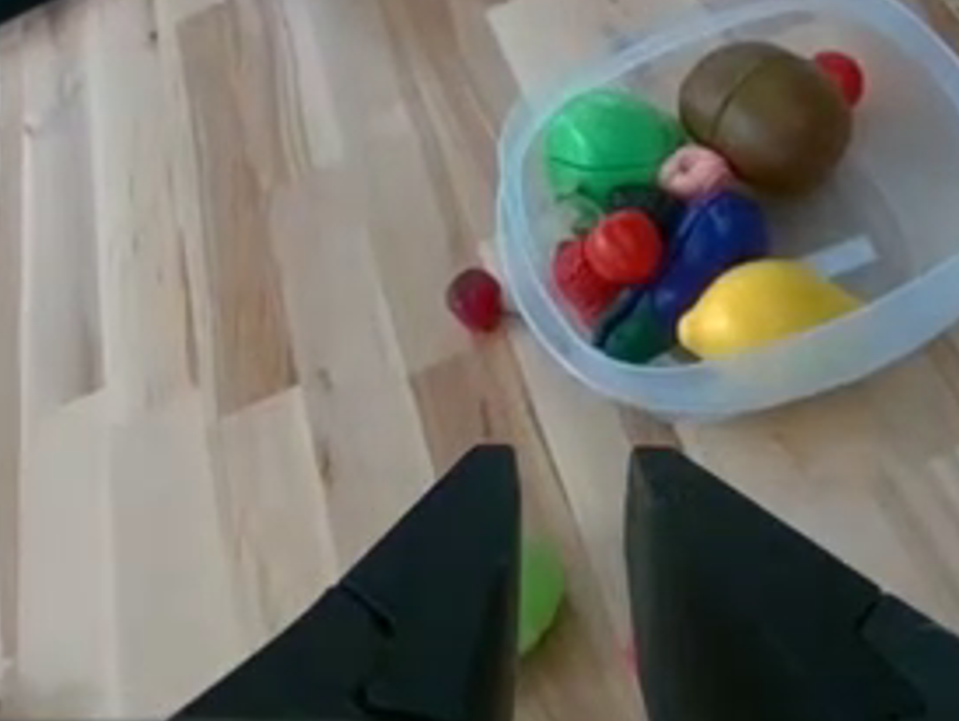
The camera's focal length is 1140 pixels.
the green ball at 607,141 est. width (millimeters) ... 48
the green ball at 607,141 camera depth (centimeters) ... 41.7
